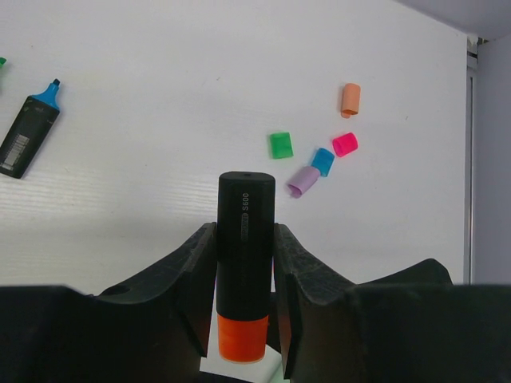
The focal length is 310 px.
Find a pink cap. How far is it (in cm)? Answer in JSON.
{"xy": [307, 175], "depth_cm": 39.0}
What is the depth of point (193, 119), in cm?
35.3
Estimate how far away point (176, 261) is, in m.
0.097
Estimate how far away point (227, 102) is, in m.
0.370
